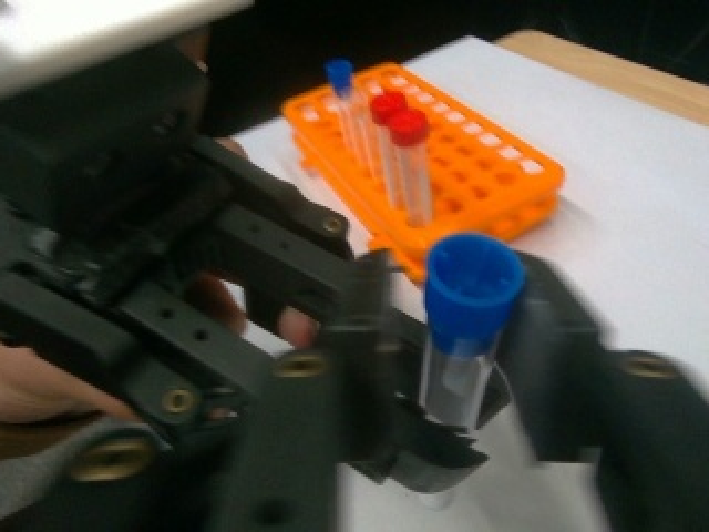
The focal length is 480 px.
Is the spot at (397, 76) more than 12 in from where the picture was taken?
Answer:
yep
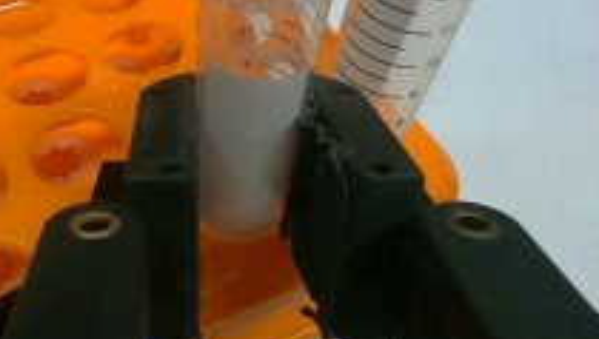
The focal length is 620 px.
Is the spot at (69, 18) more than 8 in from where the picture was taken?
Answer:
nope
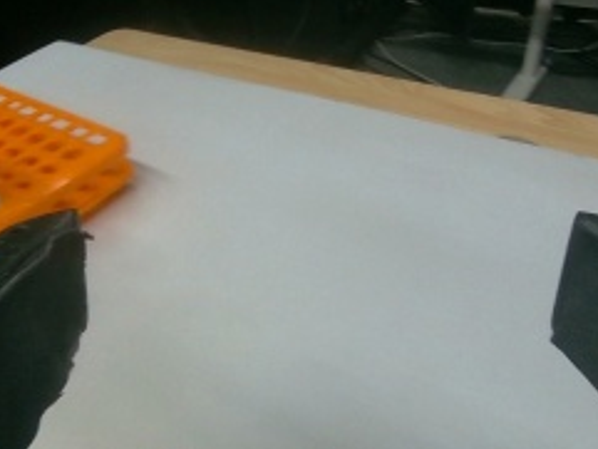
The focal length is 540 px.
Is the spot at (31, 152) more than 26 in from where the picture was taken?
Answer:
nope
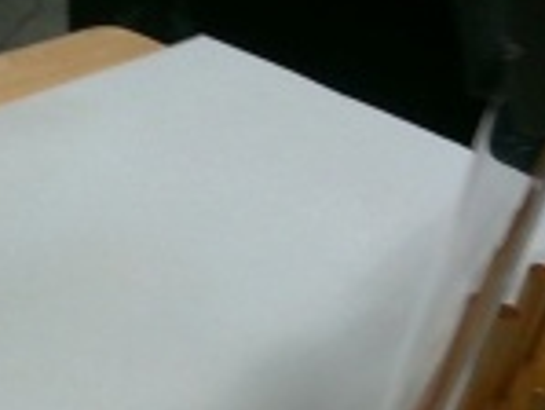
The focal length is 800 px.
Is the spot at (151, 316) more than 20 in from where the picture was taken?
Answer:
nope
